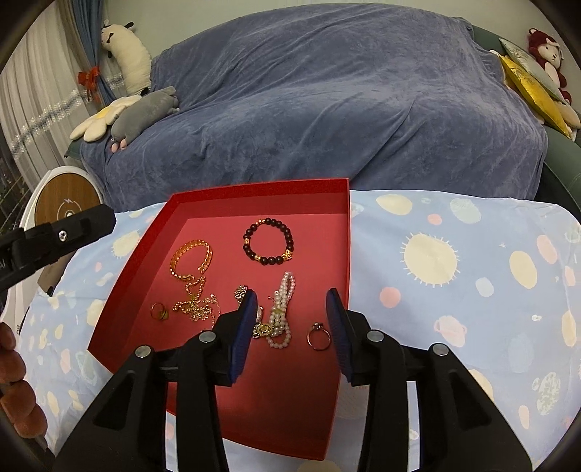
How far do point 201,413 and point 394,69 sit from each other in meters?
1.100

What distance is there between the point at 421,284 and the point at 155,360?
21.0cm

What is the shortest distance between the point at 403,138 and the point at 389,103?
0.396ft

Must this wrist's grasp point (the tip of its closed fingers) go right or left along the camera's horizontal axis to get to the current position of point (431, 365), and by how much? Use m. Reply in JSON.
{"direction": "right", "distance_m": 0.049}

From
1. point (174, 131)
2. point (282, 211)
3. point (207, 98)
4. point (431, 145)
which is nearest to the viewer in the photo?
point (282, 211)

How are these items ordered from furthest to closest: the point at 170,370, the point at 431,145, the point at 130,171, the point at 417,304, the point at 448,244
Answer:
the point at 130,171 > the point at 431,145 > the point at 448,244 > the point at 417,304 > the point at 170,370

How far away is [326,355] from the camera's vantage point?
0.516ft

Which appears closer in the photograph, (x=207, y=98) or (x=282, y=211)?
(x=282, y=211)

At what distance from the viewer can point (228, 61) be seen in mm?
857

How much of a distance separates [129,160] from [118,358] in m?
0.956

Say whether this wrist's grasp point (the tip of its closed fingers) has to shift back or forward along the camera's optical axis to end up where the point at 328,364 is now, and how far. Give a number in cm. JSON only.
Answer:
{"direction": "forward", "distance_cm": 2.2}

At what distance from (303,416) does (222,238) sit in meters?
0.217

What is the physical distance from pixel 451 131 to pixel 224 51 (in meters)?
1.150

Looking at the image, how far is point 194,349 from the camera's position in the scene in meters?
0.068

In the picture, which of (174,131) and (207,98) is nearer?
(174,131)

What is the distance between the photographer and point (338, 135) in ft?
1.985

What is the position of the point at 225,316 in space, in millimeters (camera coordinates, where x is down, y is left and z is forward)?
(37, 30, 94)

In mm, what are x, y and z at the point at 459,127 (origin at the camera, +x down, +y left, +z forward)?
(-340, -532, 489)

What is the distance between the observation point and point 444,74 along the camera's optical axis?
1.977 feet

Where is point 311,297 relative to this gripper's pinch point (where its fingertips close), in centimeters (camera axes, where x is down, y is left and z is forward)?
(1.9, -1.7, 6.6)

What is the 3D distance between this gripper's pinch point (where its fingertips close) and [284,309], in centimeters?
5.6

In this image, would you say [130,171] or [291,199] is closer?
[291,199]

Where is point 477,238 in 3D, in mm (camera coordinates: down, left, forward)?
(3, -219, 194)

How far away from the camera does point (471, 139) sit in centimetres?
49.2

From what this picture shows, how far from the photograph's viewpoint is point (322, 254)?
22.4 cm

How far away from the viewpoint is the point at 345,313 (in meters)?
0.095

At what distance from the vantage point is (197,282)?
231 millimetres
